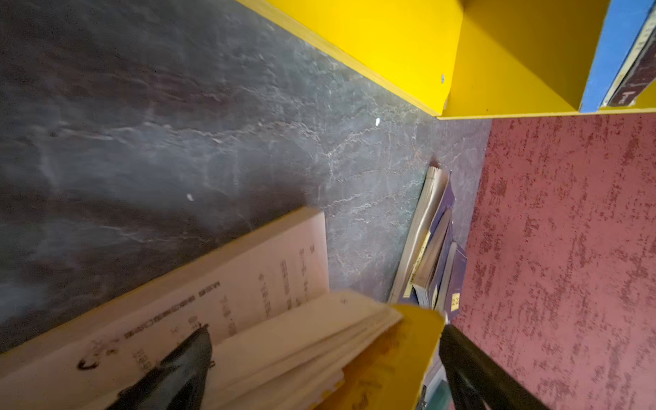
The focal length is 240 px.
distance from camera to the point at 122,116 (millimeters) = 95
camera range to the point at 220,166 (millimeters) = 127
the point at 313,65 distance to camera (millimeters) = 159
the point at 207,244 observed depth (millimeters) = 129
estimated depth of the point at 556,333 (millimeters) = 523
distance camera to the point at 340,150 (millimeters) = 193
